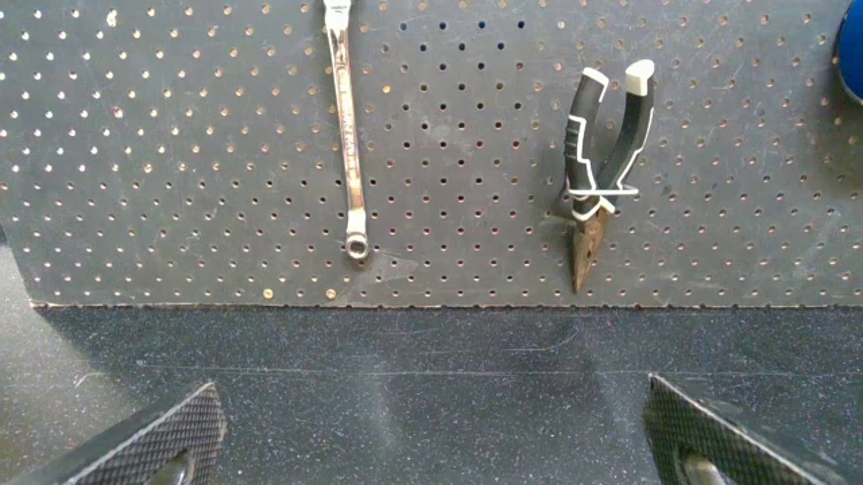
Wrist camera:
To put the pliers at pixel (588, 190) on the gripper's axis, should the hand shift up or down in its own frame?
down
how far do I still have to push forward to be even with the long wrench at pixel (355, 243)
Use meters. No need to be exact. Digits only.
0.23
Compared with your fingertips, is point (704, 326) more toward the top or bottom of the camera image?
top
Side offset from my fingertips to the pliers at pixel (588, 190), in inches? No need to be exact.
4 right
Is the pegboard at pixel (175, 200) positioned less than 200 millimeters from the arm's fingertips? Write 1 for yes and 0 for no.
0
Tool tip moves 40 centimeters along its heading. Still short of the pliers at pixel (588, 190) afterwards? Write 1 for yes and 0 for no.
0
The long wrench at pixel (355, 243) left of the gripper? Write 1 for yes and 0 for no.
1
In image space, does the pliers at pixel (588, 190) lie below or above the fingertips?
above
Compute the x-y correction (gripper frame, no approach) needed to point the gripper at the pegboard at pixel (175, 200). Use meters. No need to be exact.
0.21 left, 0.05 down
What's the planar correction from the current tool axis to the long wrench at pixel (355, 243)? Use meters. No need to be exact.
0.07 left, 0.08 down
